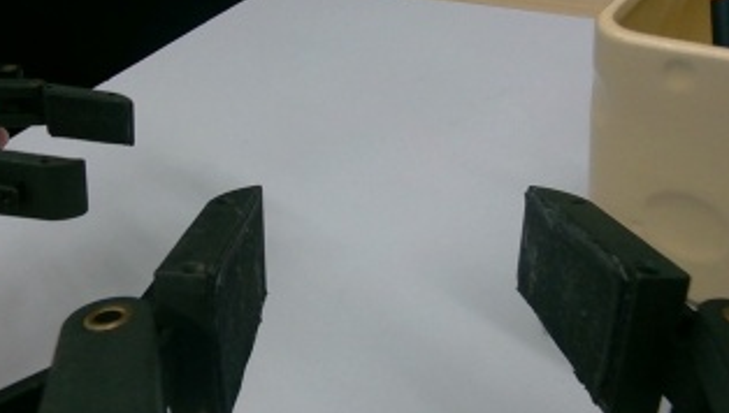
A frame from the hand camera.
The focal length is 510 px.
Input: How far does the camera sit from pixel (402, 240)?
1. 26 cm
2. 12 cm
Output: 1. 26 cm
Input: Please tell me the depth of pixel (75, 221) as seen from the camera.
1. 132 cm
2. 18 cm
3. 35 cm
4. 68 cm
Output: 3. 35 cm
Input: How far away does pixel (602, 52) sit from the point where this was shot?
1. 34 cm
2. 3 cm
3. 7 cm
4. 15 cm
Output: 4. 15 cm
Input: Pixel (154, 344) — depth?
1. 6 cm
2. 3 cm
3. 9 cm
4. 4 cm
Output: 1. 6 cm
Input: Check if pixel (291, 353) is closer to camera than pixel (651, 189).
1. Yes
2. No
Output: 2. No
